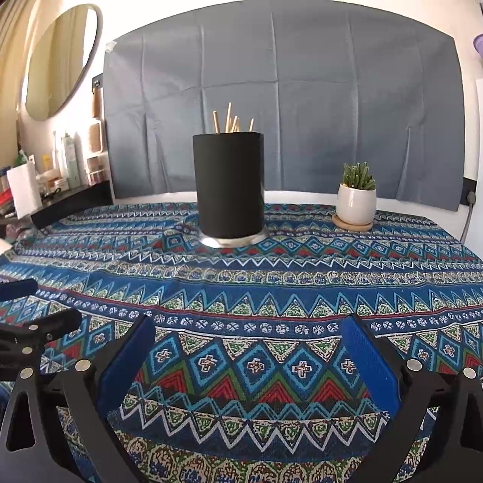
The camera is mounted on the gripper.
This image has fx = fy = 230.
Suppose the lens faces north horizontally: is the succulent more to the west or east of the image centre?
east
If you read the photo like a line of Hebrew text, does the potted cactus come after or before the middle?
before
